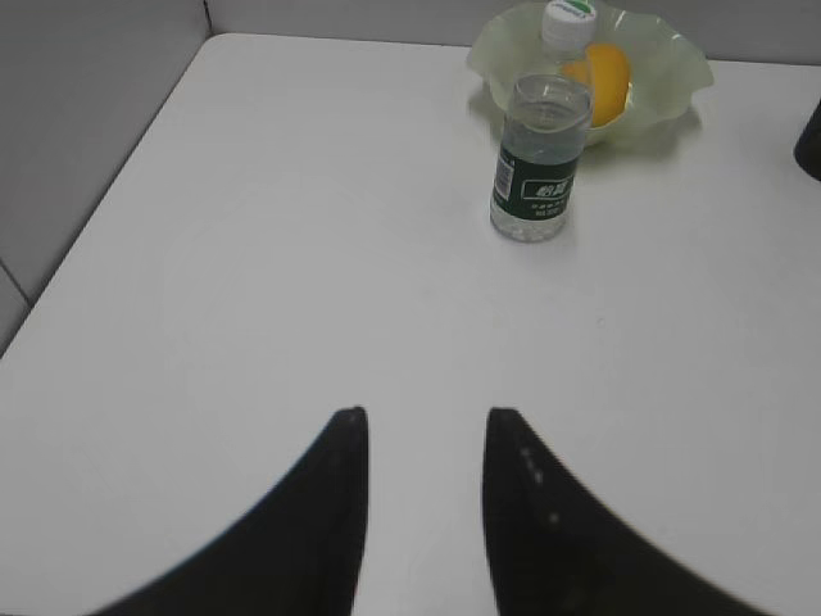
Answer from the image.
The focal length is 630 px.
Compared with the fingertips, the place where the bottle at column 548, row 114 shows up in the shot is higher.
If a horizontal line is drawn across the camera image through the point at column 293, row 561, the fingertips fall above it.
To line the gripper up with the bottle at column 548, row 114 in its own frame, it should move 8.6 cm to the right and 3.1 cm up.
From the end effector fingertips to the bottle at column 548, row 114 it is 34.3 cm.
